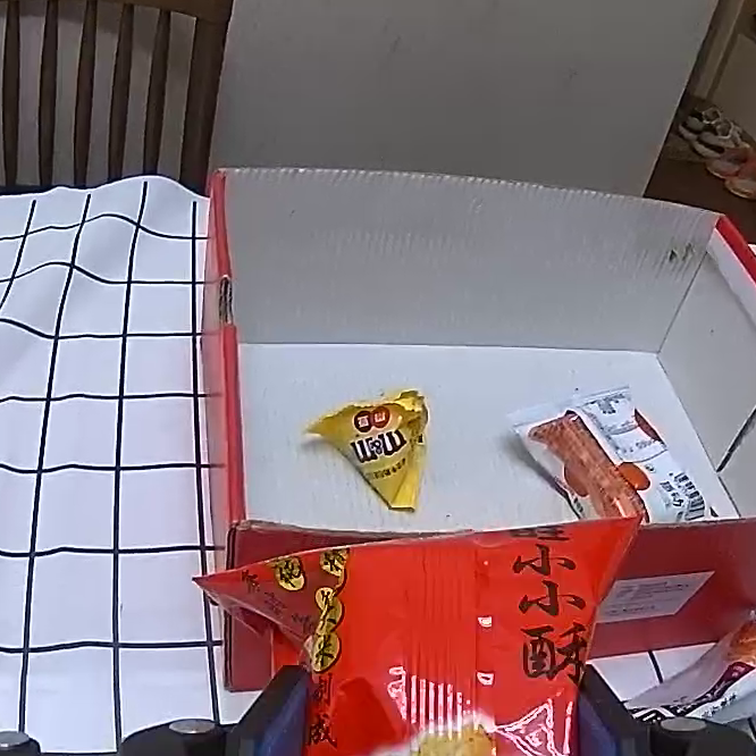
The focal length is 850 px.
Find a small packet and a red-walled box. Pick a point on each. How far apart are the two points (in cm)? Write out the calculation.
Small packet: at (379, 435), depth ≈ 38.0 cm
Red-walled box: at (487, 296), depth ≈ 45.1 cm
Gap in the image plane ≈ 9.5 cm
Depth gap = 45.1 - 38.0 = 7.1 cm
Straight-line distance = √(gap in the image plane² + depth gap²) = √(9.5² + 7.1²) = 11.9 cm
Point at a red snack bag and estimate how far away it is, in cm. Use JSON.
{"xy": [443, 649], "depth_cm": 13.8}
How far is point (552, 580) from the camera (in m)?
0.15
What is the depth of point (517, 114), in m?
1.23
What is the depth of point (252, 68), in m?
1.05
